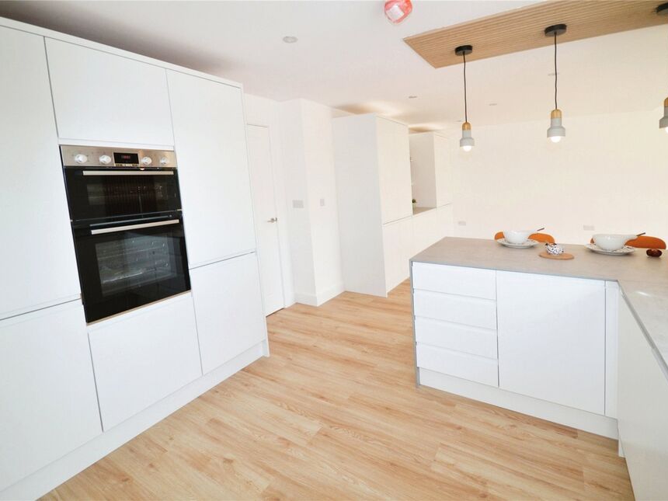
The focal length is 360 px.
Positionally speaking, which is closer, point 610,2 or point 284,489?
point 284,489

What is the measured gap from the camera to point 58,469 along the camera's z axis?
1921 millimetres

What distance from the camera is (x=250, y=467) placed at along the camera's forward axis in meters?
2.01

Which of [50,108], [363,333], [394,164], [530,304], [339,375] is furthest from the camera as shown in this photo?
[394,164]

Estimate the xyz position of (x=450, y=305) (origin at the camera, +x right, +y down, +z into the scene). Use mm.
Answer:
(771, 365, 2424)

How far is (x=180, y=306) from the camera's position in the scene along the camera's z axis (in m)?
2.47

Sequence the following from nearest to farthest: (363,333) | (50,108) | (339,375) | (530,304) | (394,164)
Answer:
(50,108)
(530,304)
(339,375)
(363,333)
(394,164)

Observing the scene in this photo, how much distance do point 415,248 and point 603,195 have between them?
3810 millimetres

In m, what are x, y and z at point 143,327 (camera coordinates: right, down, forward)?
(-1.19, 0.48, 2.25)

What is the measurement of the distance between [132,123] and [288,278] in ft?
9.03

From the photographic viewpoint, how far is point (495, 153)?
7.32 meters

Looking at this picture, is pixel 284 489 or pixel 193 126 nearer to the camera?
pixel 284 489

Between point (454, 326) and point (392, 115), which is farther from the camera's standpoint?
point (392, 115)

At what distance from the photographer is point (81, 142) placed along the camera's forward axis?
1916mm

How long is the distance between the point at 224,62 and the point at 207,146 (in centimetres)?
73

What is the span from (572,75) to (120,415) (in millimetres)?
4907

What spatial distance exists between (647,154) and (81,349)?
8.01m

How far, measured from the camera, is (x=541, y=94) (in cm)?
459

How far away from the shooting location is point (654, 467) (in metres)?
1.25

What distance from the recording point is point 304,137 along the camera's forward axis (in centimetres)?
416

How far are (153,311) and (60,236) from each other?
70cm

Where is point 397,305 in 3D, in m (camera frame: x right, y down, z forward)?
(0.75, 0.65, 4.34)

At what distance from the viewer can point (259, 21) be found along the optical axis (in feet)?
6.99
